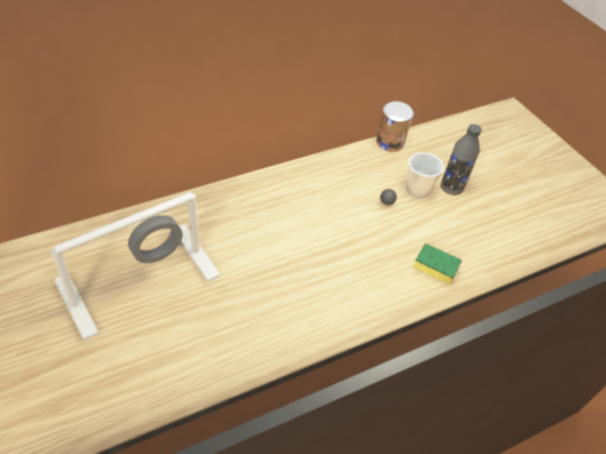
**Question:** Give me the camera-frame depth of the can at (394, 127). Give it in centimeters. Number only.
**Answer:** 146

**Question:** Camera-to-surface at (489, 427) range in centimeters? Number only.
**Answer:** 142

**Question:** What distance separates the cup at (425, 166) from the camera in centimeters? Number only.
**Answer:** 142

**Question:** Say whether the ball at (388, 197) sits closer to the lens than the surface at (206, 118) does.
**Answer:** Yes.

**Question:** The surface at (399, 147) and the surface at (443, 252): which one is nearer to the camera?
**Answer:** surface at (443, 252)

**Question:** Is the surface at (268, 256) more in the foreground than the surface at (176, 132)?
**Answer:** Yes.

